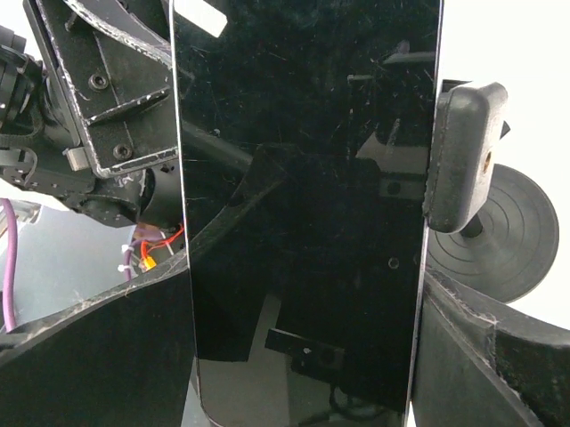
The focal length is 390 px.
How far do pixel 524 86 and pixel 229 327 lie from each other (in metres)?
0.32

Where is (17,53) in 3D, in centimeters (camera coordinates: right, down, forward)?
(-14.8, -8.8, 21.9)

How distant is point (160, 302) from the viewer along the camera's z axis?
10.0 centimetres

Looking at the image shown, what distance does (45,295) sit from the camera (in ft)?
1.97

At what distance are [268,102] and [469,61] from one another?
31.5cm

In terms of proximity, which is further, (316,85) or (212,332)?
(212,332)

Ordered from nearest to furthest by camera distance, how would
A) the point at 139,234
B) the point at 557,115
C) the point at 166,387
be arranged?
the point at 166,387, the point at 557,115, the point at 139,234

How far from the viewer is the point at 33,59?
234 mm

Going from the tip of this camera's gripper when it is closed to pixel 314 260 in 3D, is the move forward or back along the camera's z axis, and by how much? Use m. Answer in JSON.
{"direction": "back", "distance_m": 0.054}

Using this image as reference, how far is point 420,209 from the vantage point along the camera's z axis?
0.278 ft

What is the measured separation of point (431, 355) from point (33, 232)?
739mm

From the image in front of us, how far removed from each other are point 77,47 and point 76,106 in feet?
0.07

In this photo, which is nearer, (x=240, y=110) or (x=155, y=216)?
(x=240, y=110)

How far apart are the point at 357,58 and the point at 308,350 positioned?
0.241ft

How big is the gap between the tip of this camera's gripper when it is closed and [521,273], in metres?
0.21

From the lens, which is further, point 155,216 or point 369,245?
point 155,216

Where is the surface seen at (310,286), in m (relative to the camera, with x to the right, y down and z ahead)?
(0.007, 0.018, 0.097)

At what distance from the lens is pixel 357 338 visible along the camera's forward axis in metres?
0.10

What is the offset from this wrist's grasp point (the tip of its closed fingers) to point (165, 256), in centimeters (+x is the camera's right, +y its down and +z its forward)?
(-14.7, 3.3, 31.2)

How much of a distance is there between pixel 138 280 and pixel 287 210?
0.05 meters

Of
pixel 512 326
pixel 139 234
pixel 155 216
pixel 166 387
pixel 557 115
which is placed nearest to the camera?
pixel 512 326

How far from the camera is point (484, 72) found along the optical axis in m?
0.32

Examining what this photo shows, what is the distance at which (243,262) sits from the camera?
0.334 ft

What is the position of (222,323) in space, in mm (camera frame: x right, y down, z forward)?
(-17, 31, 108)

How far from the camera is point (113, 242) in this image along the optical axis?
1.768 ft

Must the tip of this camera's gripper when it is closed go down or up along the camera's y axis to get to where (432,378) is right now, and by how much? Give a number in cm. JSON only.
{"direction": "down", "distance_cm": 2.7}

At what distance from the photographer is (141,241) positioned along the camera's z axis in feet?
1.60
